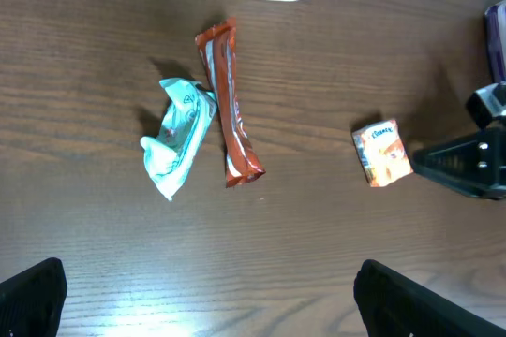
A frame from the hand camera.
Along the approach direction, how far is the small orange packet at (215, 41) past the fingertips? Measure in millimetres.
273 millimetres

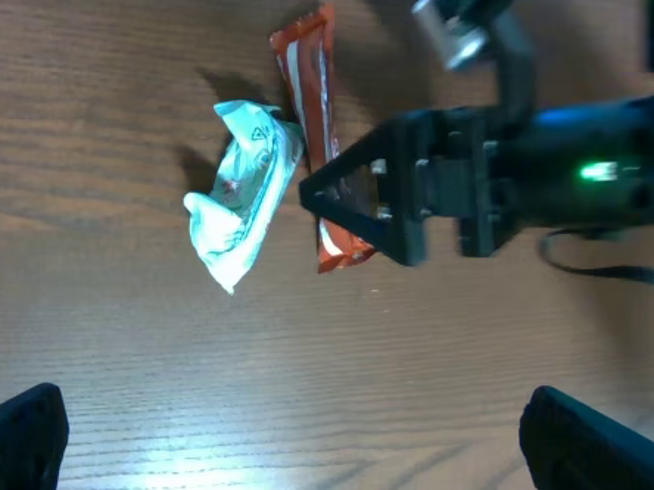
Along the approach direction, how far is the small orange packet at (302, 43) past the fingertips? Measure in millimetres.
272 millimetres

